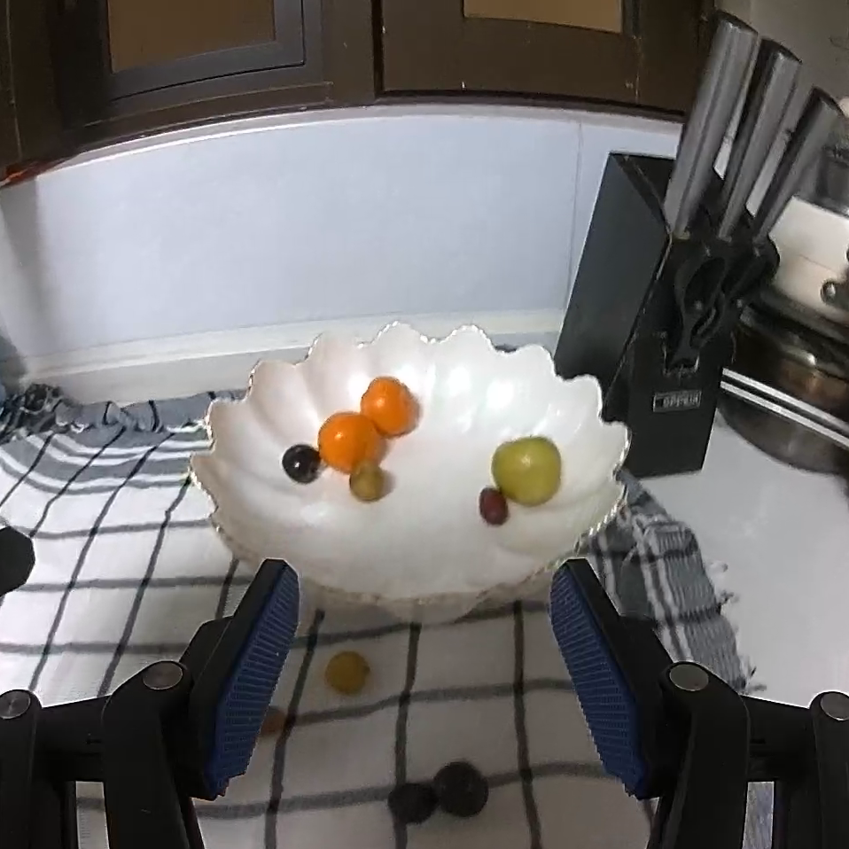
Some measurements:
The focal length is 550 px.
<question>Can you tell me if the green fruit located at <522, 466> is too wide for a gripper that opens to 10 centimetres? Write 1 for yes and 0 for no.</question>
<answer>0</answer>
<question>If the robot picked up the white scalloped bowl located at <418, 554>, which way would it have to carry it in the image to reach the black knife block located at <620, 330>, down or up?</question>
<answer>Up.</answer>
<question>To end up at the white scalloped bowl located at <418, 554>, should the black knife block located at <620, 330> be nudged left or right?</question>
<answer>Left.</answer>
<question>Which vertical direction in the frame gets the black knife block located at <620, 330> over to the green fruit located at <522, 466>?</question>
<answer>Down.</answer>
